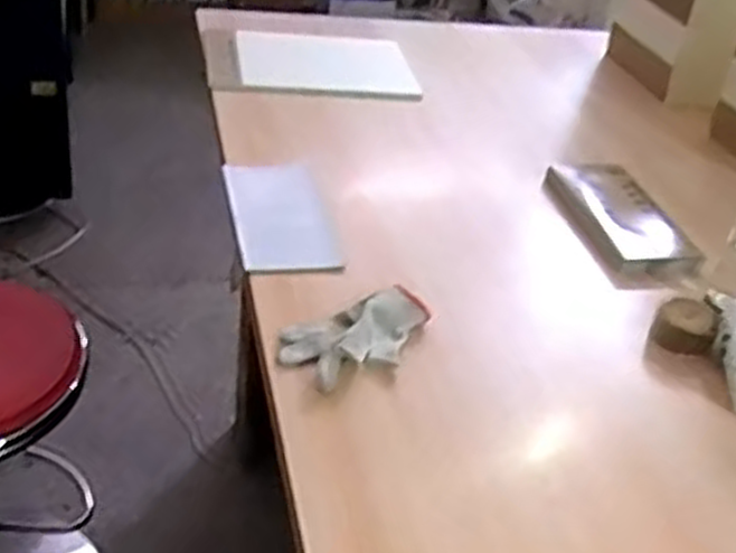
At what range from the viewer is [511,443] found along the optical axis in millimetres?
885

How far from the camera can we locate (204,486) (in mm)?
1738

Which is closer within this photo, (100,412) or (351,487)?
(351,487)

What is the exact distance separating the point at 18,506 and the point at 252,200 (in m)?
0.869

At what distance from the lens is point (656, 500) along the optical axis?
32.99 inches

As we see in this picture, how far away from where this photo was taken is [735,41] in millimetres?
1485

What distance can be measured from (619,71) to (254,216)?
0.949 m

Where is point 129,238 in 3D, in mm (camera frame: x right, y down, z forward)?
(-625, -98, 2331)

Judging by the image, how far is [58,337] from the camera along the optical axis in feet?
4.353

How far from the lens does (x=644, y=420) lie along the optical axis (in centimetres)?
92.3

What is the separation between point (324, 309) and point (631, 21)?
1047 mm

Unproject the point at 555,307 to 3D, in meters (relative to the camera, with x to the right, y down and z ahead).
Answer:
(0.224, 0.037, 1.061)

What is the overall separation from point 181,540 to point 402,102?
880 mm

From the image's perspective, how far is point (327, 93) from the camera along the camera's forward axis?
1513mm

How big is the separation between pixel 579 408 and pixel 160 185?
1.740 metres

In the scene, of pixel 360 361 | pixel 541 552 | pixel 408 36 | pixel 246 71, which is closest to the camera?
pixel 541 552

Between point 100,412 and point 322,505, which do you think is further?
point 100,412

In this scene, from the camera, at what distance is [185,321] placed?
6.828 feet

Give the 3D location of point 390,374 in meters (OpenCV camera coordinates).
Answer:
(0.024, 0.103, 0.929)

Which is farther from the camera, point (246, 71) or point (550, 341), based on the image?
point (246, 71)

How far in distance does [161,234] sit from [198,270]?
0.583ft

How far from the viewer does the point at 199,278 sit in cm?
219.0

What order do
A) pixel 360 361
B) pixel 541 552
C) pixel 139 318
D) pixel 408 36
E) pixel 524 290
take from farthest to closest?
pixel 139 318
pixel 408 36
pixel 524 290
pixel 360 361
pixel 541 552
